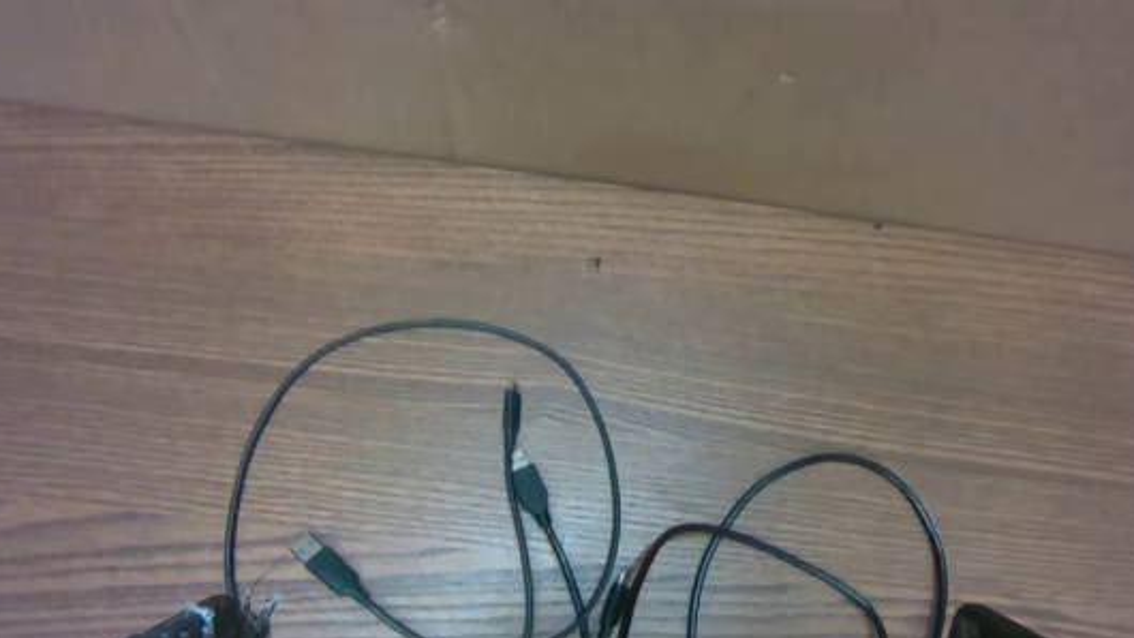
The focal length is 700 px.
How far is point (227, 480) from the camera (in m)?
0.393
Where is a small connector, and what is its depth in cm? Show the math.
Position in the image: (332, 570)
Endpoints: (299, 537), (362, 601)
Span in pixels = √((362 − 299)² + (601 − 537)²) = 90 px
True span ≈ 5.1 cm
Depth = focal length × true span ÷ span in pixels = 700 × 5.1 ÷ 90 = 39.7 cm
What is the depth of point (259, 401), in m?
0.411
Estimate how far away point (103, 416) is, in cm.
39.9
